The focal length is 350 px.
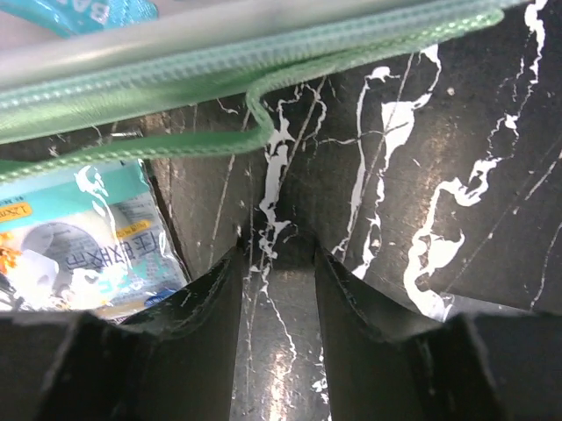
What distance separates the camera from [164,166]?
5.47 inches

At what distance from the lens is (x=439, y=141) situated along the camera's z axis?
0.14 metres

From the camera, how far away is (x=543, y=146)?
0.455 ft

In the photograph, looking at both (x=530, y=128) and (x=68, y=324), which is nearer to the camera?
(x=68, y=324)

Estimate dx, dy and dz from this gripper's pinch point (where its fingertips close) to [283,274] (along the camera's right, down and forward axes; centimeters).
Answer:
(0.1, 0.8, 0.7)

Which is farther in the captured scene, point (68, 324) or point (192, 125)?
point (192, 125)

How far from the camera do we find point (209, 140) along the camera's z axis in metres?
0.08

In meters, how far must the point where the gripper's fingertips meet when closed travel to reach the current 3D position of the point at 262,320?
0.04

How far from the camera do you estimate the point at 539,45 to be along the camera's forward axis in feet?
0.41

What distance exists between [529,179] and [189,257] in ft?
0.49

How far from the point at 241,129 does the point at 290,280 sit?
7.0 centimetres

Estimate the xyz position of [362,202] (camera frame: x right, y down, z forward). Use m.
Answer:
(0.033, -0.005, 0.145)

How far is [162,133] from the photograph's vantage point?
0.13 meters

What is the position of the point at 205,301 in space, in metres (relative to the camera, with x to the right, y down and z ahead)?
(-0.020, 0.023, 0.089)

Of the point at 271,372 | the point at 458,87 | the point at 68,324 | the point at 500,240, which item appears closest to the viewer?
the point at 68,324

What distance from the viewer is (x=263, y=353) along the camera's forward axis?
0.558ft

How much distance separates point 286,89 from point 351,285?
77 millimetres

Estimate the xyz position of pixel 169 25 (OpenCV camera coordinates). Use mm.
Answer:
(-17, -27, 49)

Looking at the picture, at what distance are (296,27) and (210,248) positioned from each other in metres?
0.12

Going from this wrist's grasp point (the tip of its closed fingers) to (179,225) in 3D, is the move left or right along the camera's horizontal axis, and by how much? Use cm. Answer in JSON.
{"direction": "left", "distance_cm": 4.3}

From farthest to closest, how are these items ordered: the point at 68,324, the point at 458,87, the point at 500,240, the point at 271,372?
the point at 271,372
the point at 500,240
the point at 458,87
the point at 68,324

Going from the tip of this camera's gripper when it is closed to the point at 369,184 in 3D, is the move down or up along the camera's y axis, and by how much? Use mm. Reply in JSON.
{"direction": "up", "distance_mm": 32}

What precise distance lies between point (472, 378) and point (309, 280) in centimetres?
12.4

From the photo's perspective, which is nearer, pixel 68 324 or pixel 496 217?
pixel 68 324

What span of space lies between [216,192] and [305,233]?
0.04 m

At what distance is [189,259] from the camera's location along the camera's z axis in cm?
15.3

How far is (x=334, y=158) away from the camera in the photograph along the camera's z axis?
0.14m
